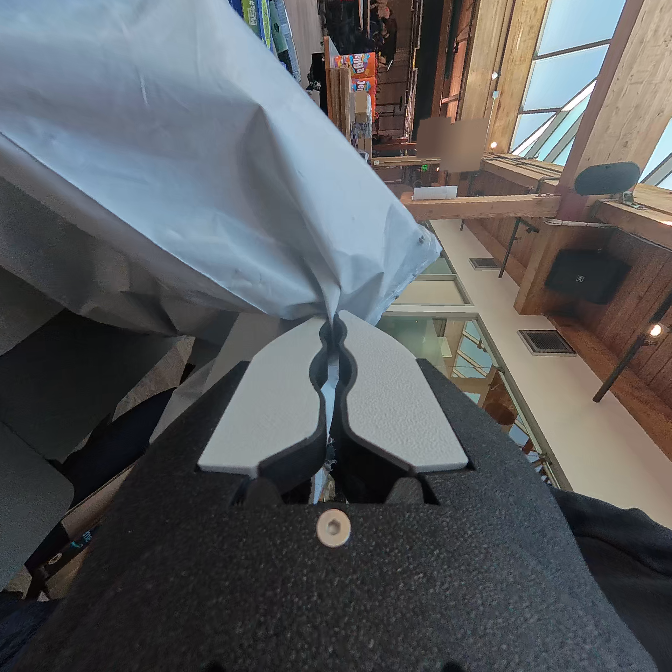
Taking the surface at (118, 175) as the closer one, how much farther is the surface at (40, 479)? Report lengths in meters. Just the number. 0.20
Which is further off, the surface at (659, 497) or the surface at (579, 285)? surface at (579, 285)
Is the surface at (526, 366) less than 4 m away from where the picture was taken? (yes/no) yes
What's the distance to the surface at (349, 76) from the camera position? Report lengths in meters. Just the number. 1.82
How far off is the surface at (337, 69) from whoever took this picture? Report lengths in meters. Just the number. 1.77
